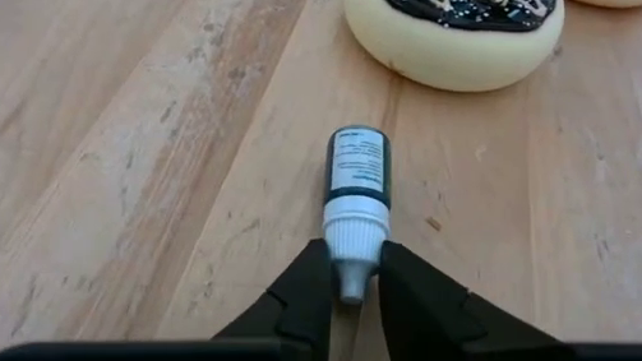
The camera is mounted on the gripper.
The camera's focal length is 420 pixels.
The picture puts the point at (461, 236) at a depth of 12 centimeters.
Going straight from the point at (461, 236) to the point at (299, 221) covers 5 centimeters.
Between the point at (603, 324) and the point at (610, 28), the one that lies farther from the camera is the point at (610, 28).
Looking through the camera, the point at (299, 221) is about 12 centimeters away.
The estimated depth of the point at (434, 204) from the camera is 13 centimeters.
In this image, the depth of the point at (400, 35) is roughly 14 centimeters.
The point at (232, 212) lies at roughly 12 centimeters from the camera.
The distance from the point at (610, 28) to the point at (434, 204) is 14 centimeters.
